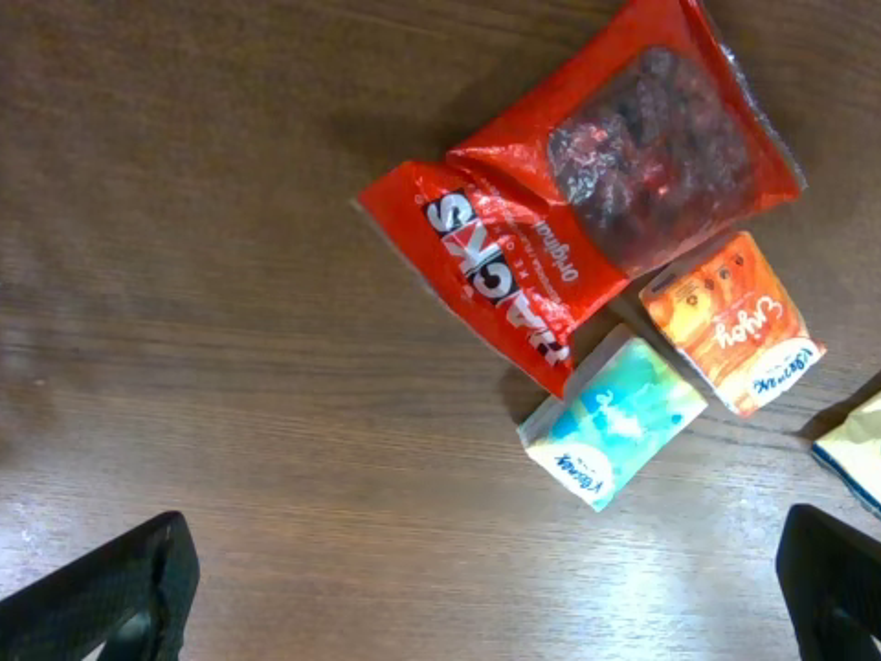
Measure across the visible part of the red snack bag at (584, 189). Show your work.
Physical span ≈ 15.0 cm
Edges: (448, 305), (733, 65)
Span in the image = sqrt((733 - 448)^2 + (305 - 65)^2) = 373 px
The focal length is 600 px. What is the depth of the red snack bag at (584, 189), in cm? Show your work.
Depth = focal length * physical span / span in the image = 600 * 15.0 / 373 = 24.1 cm
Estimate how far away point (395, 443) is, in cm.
29.2
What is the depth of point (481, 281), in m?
0.247
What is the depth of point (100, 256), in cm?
25.3
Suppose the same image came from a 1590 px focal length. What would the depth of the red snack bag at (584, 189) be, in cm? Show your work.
Depth = focal length * physical span / span in the image = 1590 * 15.0 / 373 = 63.9 cm
